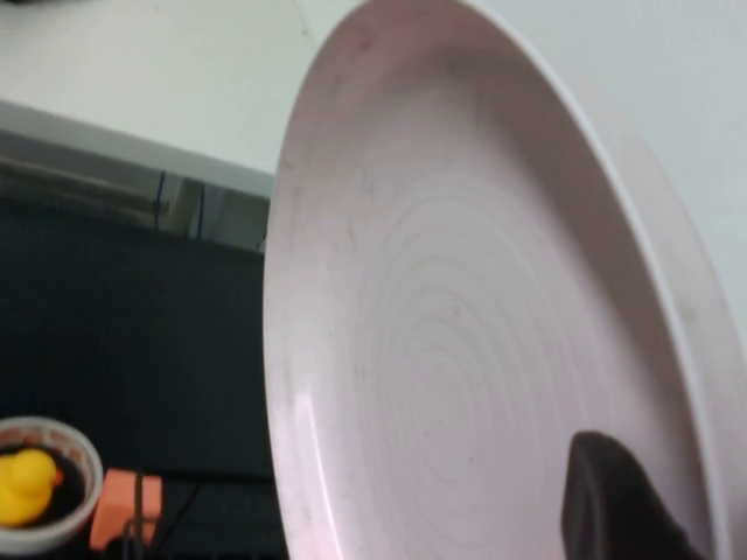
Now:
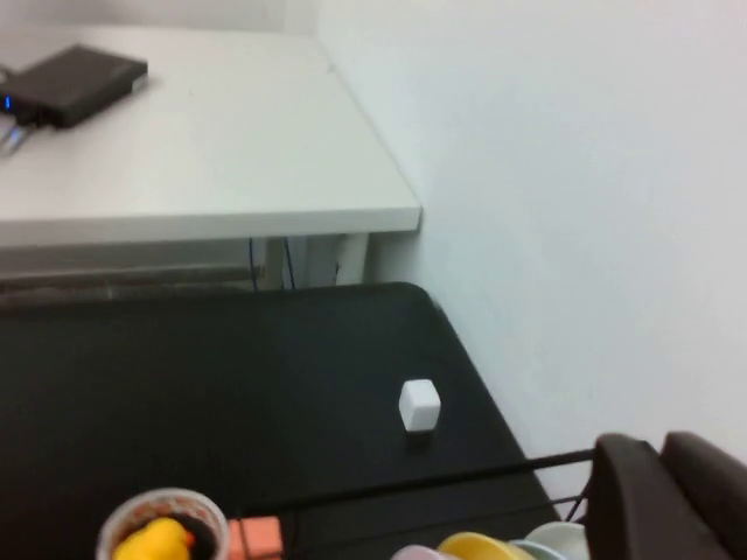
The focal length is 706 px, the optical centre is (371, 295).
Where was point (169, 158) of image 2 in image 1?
[122, 63]
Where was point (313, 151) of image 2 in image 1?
[273, 106]
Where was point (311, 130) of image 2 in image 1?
[275, 84]
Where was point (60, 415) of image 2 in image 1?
out of view
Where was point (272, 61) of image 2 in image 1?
[249, 0]
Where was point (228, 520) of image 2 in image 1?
[105, 468]
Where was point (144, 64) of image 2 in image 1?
out of view
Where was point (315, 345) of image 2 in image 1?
[231, 307]
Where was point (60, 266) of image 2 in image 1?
out of view
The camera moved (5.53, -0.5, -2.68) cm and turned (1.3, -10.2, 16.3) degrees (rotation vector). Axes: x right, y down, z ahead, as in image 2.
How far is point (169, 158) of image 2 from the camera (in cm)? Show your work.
In image 1: (122, 63)
Lens distortion: small
With the camera's turn undone = (122, 63) rotated by (-1.3, 10.2, -16.3) degrees = (207, 149)
Shift in x = 207 − 169 = 38 px
Pixels from centre = 207 − 371 = -164 px
Depth = (focal length × move right − pixels from centre × move ahead) ÷ shift = (706 × 5.53 − (-164) × (-2.68)) ÷ 38 = (3904.18 − 439.52) ÷ 38 = 3464.66 ÷ 38 = 91.2 cm
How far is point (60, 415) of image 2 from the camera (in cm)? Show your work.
In image 1: out of view, so can't triangulate
Depth ≈ 61.5 cm
